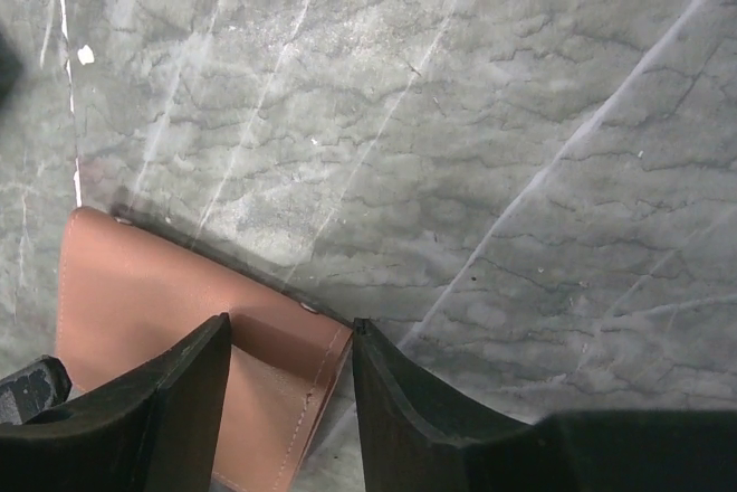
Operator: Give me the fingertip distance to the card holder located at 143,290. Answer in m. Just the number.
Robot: 0.05
